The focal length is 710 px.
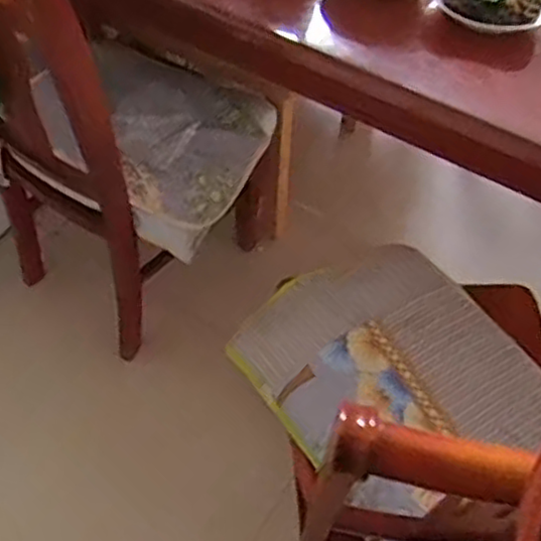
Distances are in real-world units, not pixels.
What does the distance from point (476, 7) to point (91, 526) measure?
1174 millimetres

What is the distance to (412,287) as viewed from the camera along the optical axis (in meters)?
1.141

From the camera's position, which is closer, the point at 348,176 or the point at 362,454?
the point at 362,454

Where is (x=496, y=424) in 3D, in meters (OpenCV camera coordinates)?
(0.311, 0.212, 1.000)

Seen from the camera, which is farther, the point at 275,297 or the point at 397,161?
the point at 397,161

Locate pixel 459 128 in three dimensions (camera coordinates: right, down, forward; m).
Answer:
(0.270, -0.203, 1.007)

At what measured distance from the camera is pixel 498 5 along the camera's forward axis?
1.069 m

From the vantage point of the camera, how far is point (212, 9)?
1108mm

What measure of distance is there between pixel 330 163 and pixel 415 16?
885mm

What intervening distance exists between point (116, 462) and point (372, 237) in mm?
1042

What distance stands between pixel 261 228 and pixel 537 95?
68.7 cm

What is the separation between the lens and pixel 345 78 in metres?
1.040

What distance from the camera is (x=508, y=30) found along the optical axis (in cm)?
106.1

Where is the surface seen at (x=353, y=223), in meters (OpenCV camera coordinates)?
(0.250, -0.144, 2.152)

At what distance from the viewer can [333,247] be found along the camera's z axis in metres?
1.574

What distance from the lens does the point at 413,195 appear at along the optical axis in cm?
189.5

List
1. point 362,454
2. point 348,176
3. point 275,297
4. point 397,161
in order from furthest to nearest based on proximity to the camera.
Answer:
point 348,176
point 397,161
point 275,297
point 362,454

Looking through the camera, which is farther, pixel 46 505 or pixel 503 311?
pixel 46 505

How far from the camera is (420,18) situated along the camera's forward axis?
44.44 inches

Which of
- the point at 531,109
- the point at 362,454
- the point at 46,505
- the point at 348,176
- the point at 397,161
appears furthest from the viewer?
the point at 348,176

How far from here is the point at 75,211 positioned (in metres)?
1.235

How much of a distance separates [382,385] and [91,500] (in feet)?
2.440

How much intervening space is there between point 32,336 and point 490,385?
0.978m
